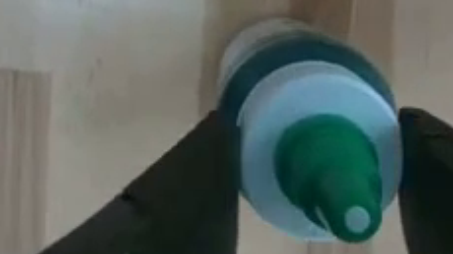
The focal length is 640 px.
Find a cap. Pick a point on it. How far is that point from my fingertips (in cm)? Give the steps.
Where the fingertips would meet: pixel (330, 148), depth ≈ 10.9 cm
Cap: pixel (325, 154), depth ≈ 9.2 cm
Forward = object depth - fingertip depth = 9.2 - 10.9 = -1.7 cm
Right of the fingertips ≈ -0.2 cm
Down from the fingertips ≈ -0.2 cm
Distance = √(forward² + right² + down²) = √((-1.7)² + (-0.2)² + (-0.2)²) = 1.7 cm
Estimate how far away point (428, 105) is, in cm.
19.9
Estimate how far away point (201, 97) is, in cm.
19.4
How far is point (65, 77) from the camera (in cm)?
19.1
